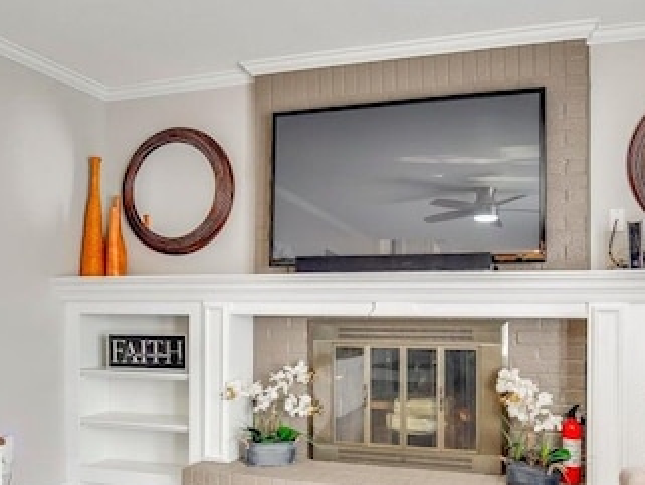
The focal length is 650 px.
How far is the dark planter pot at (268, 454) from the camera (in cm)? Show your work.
Opposite edges: (244, 453), (297, 453)
Actual span: about 26.6 cm
Span in the image = 297 - 244 = 53 px
Depth = focal length * actual span / span in the image = 650 * 26.6 / 53 = 326.2 cm
